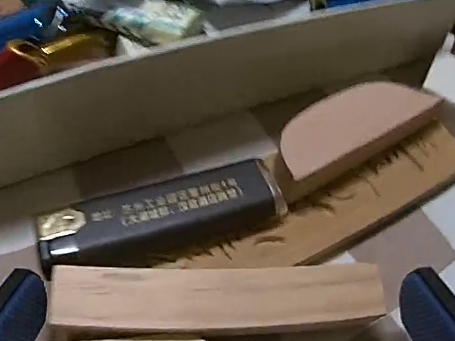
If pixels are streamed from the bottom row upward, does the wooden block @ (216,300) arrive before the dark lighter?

yes

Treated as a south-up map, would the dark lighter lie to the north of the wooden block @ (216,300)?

no

